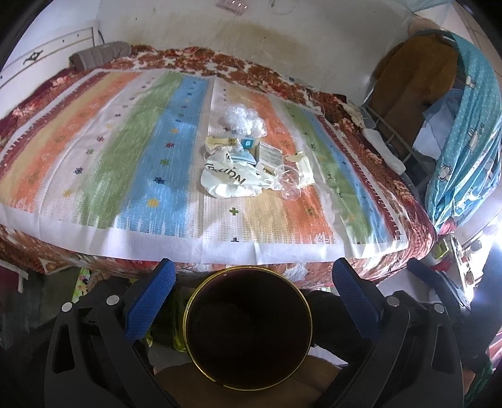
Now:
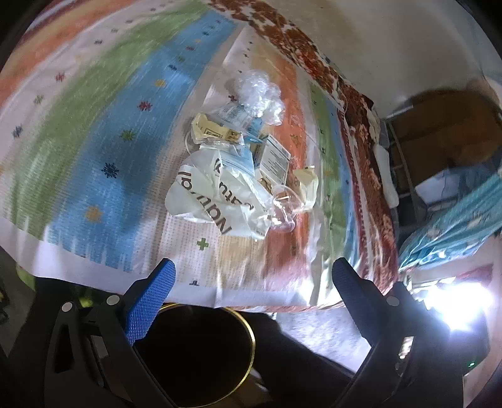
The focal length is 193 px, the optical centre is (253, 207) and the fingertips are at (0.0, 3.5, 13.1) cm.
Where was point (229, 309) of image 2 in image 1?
[272, 269]
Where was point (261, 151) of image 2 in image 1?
[258, 152]
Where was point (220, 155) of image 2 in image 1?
[228, 152]
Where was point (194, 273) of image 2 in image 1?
[233, 232]
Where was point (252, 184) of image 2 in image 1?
[257, 170]
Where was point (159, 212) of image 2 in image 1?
[198, 197]
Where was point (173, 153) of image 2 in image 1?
[198, 166]
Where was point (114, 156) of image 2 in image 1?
[159, 173]
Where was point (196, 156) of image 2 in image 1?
[213, 156]
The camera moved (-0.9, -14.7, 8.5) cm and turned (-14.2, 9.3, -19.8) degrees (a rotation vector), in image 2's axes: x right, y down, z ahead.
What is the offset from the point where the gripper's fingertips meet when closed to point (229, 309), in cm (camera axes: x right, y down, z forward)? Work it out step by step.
Match in image 1: (272, 269)
Lens distortion: too large to triangulate
Depth: about 29.8 cm
Right of the camera: about -4.3 cm
Down from the camera: about 17.5 cm
From the fingertips = (right, down, depth) - fingertips = (-4.3, 17.5, 29.8) - (0.0, 3.5, 13.1) = (-4.3, 14.0, 16.7) cm
Between the fingers? no
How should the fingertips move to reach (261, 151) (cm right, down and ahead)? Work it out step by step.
Match in image 1: (258, 152)
Lens distortion: small
Without the rotation = (258, 152) rotated by (14.2, -9.3, 19.8) degrees = (255, 96)
Disparity in y = 96 - 151 = -55 px
Pixels from centre = 96 - 207 = -111 px
Depth = (focal length * move down - pixels from centre * move ahead) / disparity = (193 * (-14.7) - (-111) * 8.5) / (-55) = (-2837.1 - (-943.5)) / (-55) = -1893.6 / (-55) = 34.4 cm
Right of the camera: about 1.5 cm
Down from the camera: about -10.3 cm
From the fingertips = (right, down, depth) - fingertips = (1.5, -10.3, 34.4) - (0.0, 3.5, 13.1) = (1.5, -13.8, 21.3) cm
Between the fingers? no
